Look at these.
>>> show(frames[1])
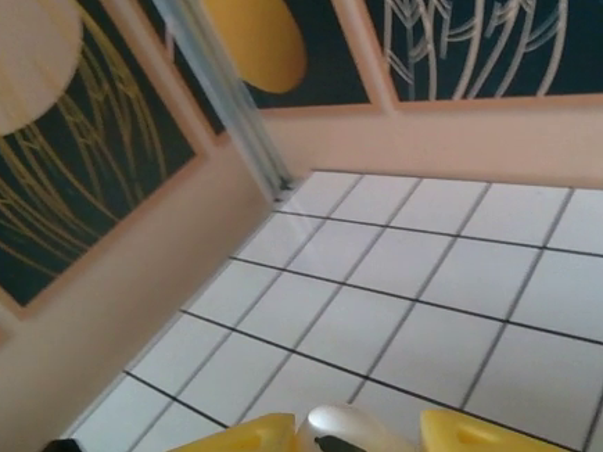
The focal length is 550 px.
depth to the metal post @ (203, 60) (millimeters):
797
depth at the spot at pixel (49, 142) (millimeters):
674
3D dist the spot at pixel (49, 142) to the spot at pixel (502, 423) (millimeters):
583
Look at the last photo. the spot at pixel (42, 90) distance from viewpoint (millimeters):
663
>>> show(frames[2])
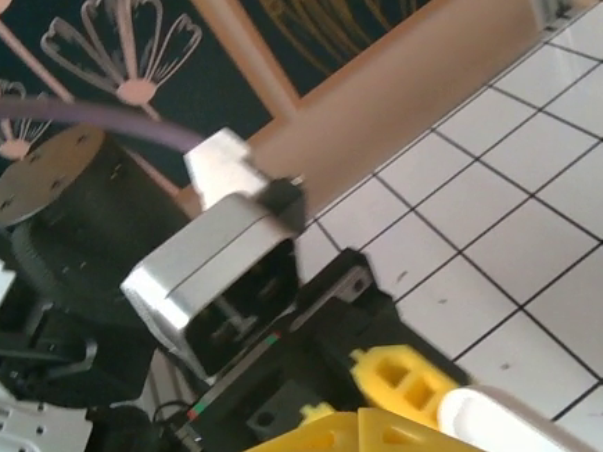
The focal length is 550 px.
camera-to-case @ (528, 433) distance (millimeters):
135
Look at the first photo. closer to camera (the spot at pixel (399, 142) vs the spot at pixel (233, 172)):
spot at pixel (399, 142)
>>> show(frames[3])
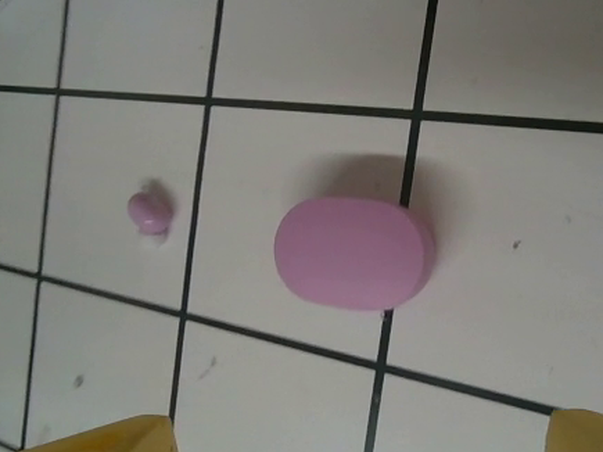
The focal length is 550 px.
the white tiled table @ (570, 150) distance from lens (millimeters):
183
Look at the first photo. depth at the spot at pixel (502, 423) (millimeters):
420
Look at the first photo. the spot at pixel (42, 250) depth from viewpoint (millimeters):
677
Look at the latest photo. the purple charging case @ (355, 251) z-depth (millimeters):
195
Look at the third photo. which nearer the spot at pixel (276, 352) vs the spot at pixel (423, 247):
spot at pixel (423, 247)
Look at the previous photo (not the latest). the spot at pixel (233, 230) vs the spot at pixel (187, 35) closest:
spot at pixel (233, 230)
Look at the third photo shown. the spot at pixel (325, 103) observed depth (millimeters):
228
